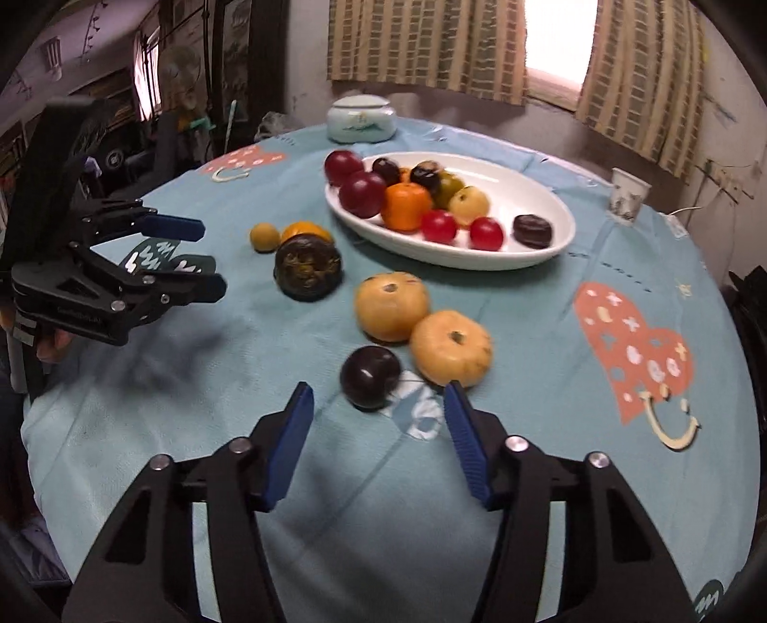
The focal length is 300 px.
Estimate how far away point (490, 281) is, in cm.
21.8
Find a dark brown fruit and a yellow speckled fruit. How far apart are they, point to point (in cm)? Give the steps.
Dark brown fruit: at (307, 262), depth ~ 18.6 cm
Yellow speckled fruit: at (264, 236), depth ~ 23.1 cm
Offset across the image ~ 6.0 cm
Depth offset = 23.1 - 18.6 = 4.5 cm
Straight-line distance = sqrt(offset across the image**2 + depth offset**2) = sqrt(6.0**2 + 4.5**2) = 7.5 cm
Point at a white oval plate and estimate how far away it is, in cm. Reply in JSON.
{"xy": [512, 193], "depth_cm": 31.6}
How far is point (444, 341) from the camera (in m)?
0.15
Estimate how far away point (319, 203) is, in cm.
29.9
